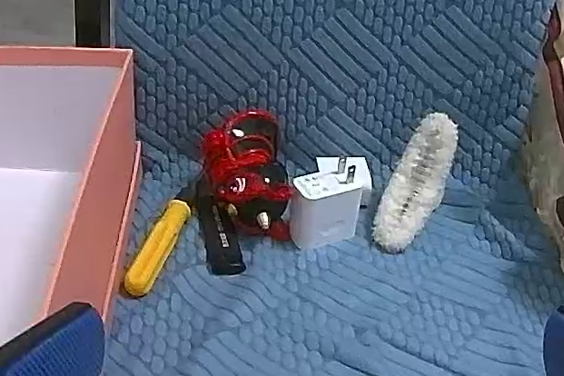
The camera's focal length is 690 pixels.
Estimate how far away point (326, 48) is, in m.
0.58
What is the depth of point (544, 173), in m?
0.61
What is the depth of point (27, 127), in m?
0.55
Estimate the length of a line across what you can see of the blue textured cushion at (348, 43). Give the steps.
Physical span: about 36.1 cm
Edges: (118, 38), (537, 48)
Span in the image = sqrt((537 - 118)^2 + (48 - 38)^2) = 419 px
